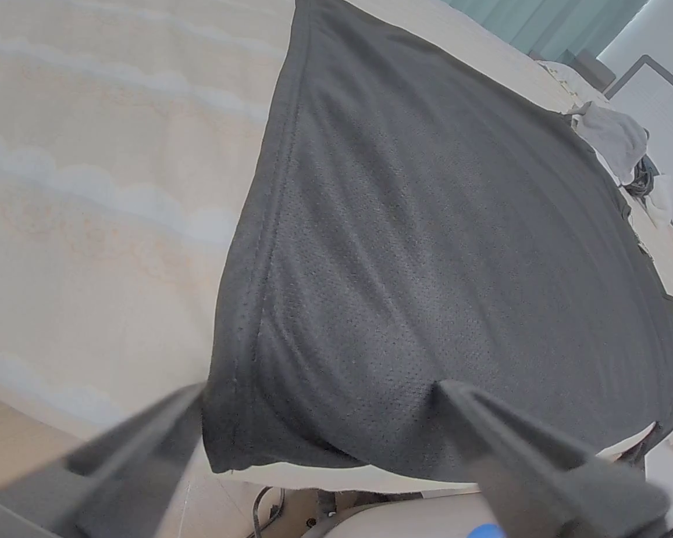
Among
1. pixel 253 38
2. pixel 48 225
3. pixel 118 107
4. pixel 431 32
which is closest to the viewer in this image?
pixel 48 225

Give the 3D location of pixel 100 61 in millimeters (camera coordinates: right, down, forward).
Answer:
(-133, -114, 117)

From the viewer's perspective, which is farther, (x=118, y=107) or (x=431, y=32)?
(x=431, y=32)

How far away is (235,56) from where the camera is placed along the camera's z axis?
163mm

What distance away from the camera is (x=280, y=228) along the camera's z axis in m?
0.127

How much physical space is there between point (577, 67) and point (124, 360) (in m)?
2.200

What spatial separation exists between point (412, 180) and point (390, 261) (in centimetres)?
6.3

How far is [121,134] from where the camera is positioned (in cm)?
10.6

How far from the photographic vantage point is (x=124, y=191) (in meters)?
0.098

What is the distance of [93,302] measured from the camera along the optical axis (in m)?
0.080

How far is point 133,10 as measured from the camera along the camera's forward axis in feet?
0.481

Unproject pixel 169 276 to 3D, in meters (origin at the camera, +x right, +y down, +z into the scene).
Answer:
(-0.057, 0.003, 0.095)

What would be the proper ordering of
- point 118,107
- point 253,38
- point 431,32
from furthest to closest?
point 431,32 → point 253,38 → point 118,107

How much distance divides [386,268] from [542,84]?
3.385 ft

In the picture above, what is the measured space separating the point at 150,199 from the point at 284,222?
5.6cm

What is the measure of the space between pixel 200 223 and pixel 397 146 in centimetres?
13.5

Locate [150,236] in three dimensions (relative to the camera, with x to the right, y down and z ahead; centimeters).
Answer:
(-6.7, -1.1, 9.7)

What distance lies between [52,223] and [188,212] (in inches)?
2.02

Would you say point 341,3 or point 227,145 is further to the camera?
point 341,3

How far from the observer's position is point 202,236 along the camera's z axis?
0.350 ft

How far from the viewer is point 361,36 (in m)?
0.238

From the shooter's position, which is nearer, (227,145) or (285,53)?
(227,145)

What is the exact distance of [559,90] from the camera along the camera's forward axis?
0.883 meters
